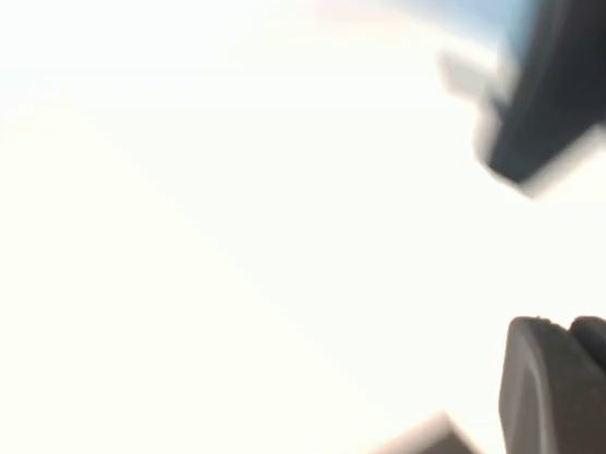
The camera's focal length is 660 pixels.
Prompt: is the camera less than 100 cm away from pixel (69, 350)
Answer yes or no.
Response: yes

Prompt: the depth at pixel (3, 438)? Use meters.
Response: Roughly 0.390 m.

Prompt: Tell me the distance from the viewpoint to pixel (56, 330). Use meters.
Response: Around 0.447 m.

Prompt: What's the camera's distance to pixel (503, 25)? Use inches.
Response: 30.1 in or so.

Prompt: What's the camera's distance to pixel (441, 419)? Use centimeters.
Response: The depth is 40.0 cm.

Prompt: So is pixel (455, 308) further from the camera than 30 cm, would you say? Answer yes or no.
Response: yes

